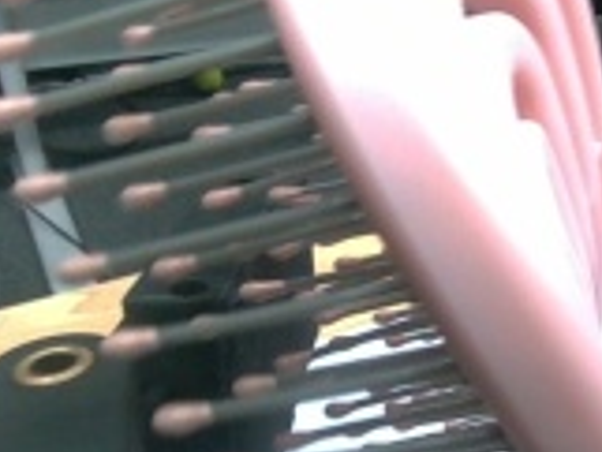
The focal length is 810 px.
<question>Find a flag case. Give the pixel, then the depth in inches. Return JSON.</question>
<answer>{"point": null, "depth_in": null}</answer>
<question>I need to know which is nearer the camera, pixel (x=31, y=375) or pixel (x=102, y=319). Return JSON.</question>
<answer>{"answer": "pixel (x=31, y=375)"}</answer>
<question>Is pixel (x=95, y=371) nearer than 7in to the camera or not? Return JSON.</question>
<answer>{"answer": true}</answer>
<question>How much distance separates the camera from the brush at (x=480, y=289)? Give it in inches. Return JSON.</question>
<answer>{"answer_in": 2.3}</answer>
